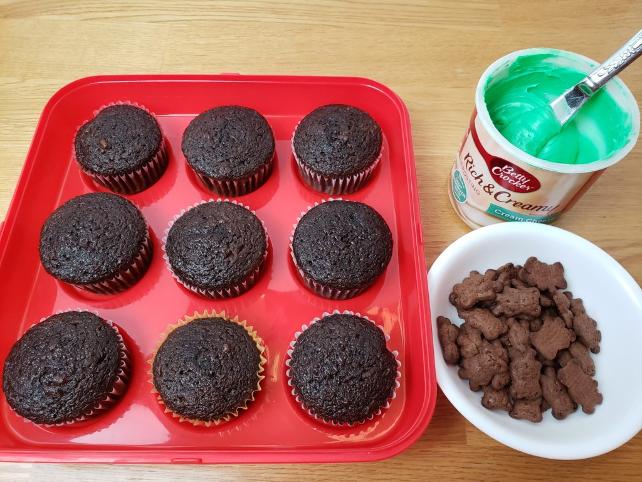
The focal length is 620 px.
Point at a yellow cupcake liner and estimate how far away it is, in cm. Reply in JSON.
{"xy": [187, 321], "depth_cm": 37.4}
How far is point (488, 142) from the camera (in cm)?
34.4
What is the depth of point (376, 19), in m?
0.502
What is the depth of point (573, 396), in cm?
34.1
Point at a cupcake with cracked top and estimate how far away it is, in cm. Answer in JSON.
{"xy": [96, 243], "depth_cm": 37.4}
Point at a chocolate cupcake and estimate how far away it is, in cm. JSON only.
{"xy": [208, 368], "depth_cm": 34.3}
